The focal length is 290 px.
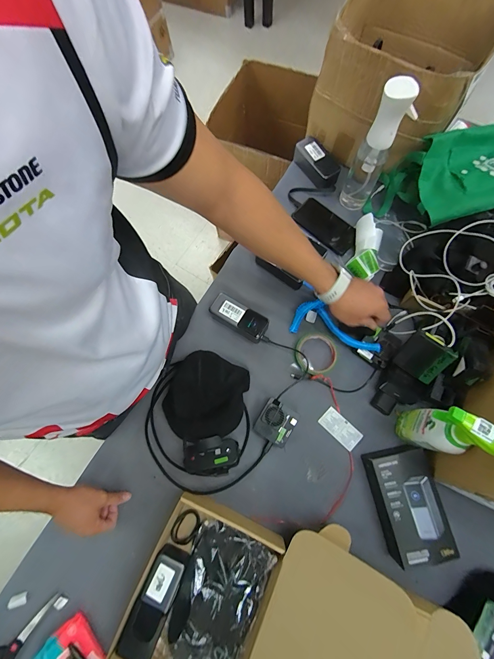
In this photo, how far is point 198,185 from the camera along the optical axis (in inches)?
14.13

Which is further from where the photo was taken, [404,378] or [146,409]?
[146,409]

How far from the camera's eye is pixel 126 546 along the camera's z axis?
569 millimetres

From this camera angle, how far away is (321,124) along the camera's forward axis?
706 millimetres

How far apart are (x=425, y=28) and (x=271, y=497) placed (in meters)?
1.060

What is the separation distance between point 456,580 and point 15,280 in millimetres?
789

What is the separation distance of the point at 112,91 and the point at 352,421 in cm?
62.6

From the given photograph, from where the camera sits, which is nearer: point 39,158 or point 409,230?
point 39,158

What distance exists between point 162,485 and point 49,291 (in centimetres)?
51.1

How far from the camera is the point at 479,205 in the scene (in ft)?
1.918

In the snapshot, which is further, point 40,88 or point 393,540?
point 393,540

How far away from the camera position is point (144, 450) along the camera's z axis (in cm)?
62.9

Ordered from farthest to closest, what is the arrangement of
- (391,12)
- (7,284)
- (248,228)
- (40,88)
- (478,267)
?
(391,12), (478,267), (248,228), (7,284), (40,88)

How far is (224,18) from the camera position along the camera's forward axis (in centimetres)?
195.4

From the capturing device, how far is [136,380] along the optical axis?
15.33 inches

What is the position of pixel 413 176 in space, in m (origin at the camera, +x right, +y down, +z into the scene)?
(0.390, -0.360, 0.689)

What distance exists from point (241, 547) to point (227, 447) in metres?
0.175

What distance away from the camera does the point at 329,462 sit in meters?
0.597

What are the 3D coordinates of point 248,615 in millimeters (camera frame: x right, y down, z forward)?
(3, 479, 491)

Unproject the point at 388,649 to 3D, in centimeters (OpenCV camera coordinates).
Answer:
(19.6, 44.2, 40.6)

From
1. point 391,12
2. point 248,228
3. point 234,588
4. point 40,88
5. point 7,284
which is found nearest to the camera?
point 40,88

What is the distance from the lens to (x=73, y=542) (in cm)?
58.5

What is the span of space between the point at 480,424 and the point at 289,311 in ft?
1.289
